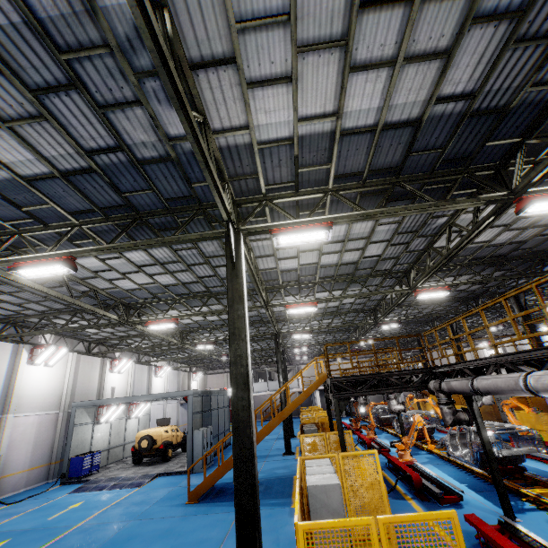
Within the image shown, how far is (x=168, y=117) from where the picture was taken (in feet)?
19.2

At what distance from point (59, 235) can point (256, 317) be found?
45.9 ft

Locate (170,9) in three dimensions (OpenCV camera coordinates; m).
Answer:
(-1.52, -3.91, 4.28)

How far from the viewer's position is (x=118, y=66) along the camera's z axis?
16.1 ft

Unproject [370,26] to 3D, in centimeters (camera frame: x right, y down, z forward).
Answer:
(158, -404, 474)

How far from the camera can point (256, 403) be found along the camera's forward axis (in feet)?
158

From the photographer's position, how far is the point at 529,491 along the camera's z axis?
8843 mm

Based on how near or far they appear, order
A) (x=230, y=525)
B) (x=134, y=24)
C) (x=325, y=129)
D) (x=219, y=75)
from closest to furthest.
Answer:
(x=134, y=24) → (x=219, y=75) → (x=325, y=129) → (x=230, y=525)

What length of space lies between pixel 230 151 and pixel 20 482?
22.0 meters

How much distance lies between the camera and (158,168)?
7072 mm

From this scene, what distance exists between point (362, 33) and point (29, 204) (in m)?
8.94

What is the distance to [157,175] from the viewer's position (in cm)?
729

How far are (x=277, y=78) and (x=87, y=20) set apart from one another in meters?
3.03

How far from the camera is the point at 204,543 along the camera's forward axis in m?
8.19

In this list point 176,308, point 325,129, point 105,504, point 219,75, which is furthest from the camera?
point 176,308

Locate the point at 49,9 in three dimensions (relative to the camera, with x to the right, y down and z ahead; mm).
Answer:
(-3212, -3791, 4142)

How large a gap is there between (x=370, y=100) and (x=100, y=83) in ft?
16.9

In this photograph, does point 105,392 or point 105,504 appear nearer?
point 105,504

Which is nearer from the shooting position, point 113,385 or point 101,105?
point 101,105

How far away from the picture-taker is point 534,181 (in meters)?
7.10

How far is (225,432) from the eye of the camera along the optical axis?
24.4 m

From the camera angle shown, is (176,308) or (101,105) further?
(176,308)

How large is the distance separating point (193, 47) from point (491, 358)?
9.89 m
